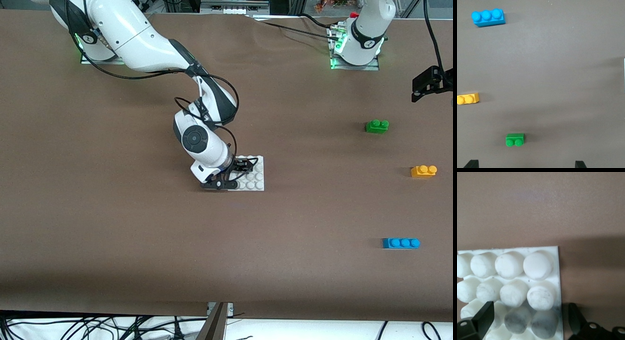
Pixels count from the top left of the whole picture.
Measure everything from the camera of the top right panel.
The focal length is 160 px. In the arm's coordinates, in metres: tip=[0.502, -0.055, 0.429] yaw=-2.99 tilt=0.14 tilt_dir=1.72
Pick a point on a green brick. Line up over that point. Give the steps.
Green brick: at (514, 139)
Spot straight below the gripper: (535, 92)
Offset right in the picture ≈ -0.075 m
Offset up in the picture ≈ -0.159 m
Picture right, in the arm's axes = (cos(yaw), sin(yaw)) = (cos(-2.99), sin(-2.99)) = (-0.989, -0.151)
Picture up, in the arm's axes = (-sin(yaw), cos(yaw)) = (0.151, -0.989)
Move = offset right · picture right + offset up · picture up = -0.075 · (-0.989, -0.151) + (-0.159) · (0.151, -0.989) = (0.050, 0.169) m
Target = tip + move = (0.502, -0.055) + (0.050, 0.169) = (0.552, 0.114) m
Distance to move = √(0.050² + 0.169²) = 0.176 m
Lined up already (within 0.02 m)? 0.176 ≥ 0.02, so no
